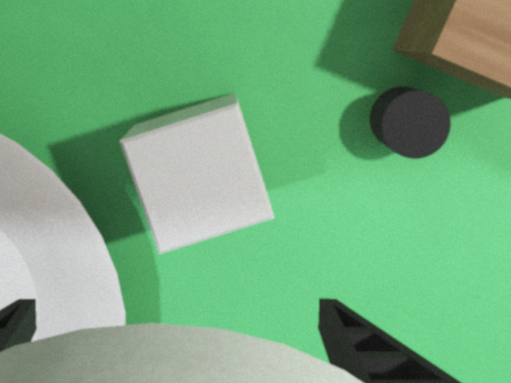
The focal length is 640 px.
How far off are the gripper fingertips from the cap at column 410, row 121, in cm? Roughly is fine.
Approximately 16 cm.
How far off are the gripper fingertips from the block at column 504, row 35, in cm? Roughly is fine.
Approximately 16 cm.
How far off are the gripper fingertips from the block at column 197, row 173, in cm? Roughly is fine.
Approximately 10 cm.
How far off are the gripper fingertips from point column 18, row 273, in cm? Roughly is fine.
Approximately 18 cm.
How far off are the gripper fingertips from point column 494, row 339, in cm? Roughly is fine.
Approximately 23 cm.
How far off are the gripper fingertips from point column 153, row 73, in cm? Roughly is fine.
Approximately 16 cm.
